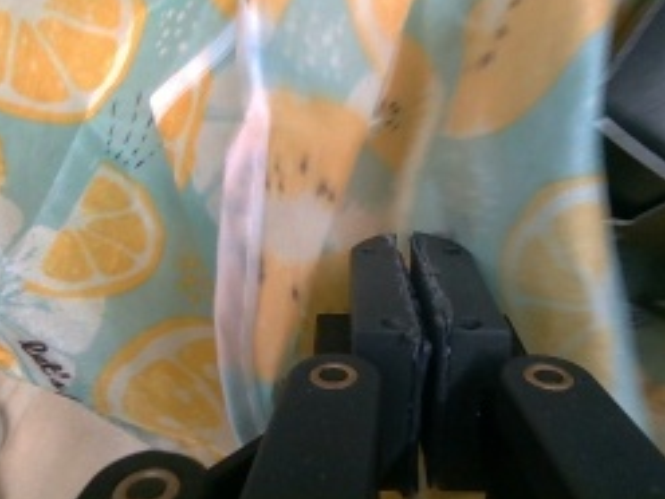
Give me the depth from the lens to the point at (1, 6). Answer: 11.6 cm
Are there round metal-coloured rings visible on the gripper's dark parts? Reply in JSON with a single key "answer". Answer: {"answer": "yes"}
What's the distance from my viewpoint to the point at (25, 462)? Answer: 12.9 cm
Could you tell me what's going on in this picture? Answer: A black gripper with its jaws close together is in front of hanging, fabric-like material printed with fruit slices.
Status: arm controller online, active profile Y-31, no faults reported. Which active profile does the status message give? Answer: Y-31
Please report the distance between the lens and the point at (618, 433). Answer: 6.0 cm
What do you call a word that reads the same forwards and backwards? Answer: It's called a palindrome.
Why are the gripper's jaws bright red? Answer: They're black, not red.
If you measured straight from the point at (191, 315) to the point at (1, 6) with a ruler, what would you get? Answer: 7.1 cm
